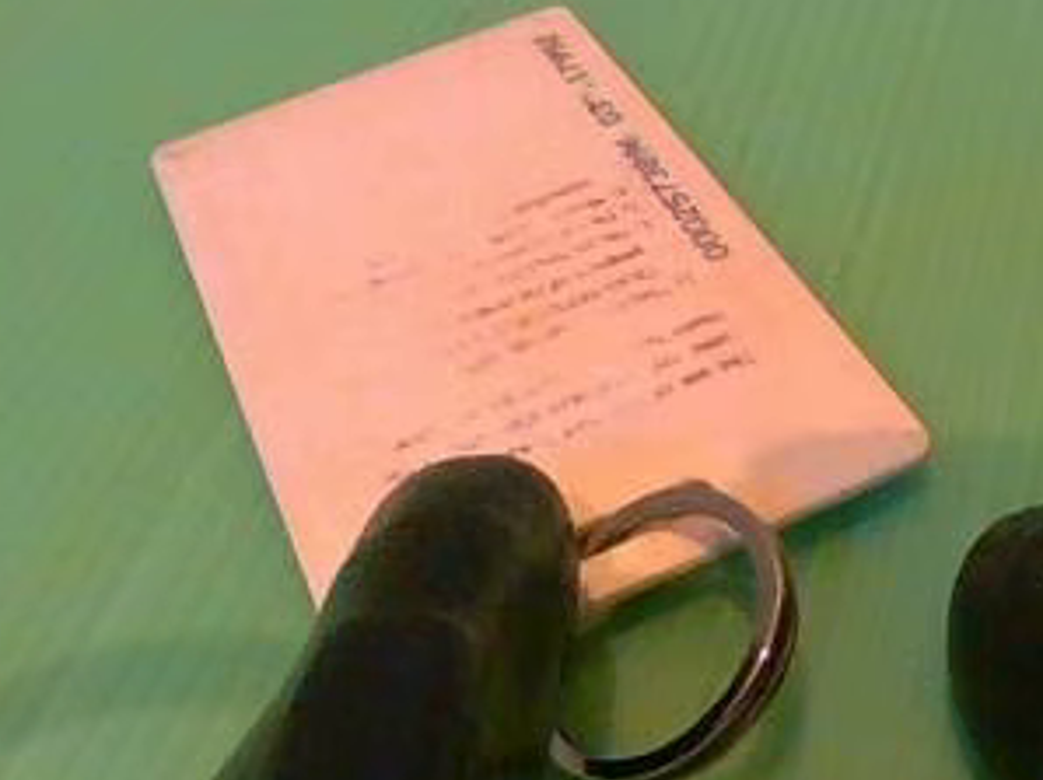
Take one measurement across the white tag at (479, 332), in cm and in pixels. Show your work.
Real span ≈ 5.1 cm
Opposite edges: (247, 418), (756, 231)
Span in pixels = √((756 − 247)² + (418 − 231)²) = 542 px
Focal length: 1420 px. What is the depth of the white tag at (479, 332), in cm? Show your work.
Distance from the camera = focal length × real span ÷ span in pixels = 1420 × 5.1 ÷ 542 = 13.4 cm
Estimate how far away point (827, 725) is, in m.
0.110
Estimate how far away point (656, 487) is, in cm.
12.0
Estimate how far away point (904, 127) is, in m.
0.158
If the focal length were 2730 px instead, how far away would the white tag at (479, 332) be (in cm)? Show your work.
Distance from the camera = focal length × real span ÷ span in pixels = 2730 × 5.1 ÷ 542 = 25.7 cm
